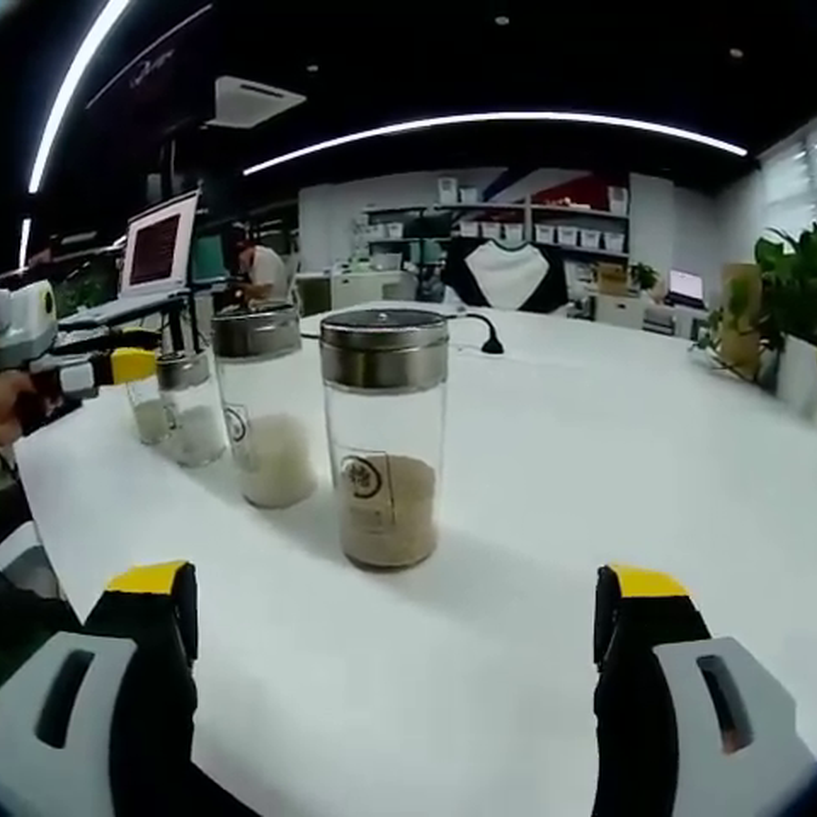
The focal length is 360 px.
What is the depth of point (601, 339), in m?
0.719
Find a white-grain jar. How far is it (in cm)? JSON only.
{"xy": [264, 412], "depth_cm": 19.3}
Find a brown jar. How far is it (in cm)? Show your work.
Pixel: (387, 439)
Endpoints: (327, 435), (443, 435)
Apparent size = 443 - 327 = 116 px
Physical size ~ 4.9 cm
Depth = focal length * physical size / apparent size = 360 * 4.9 / 116 = 15.2 cm
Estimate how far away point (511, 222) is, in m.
4.382
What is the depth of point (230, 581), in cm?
15.7
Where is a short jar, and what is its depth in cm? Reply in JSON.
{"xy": [186, 412], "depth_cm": 24.2}
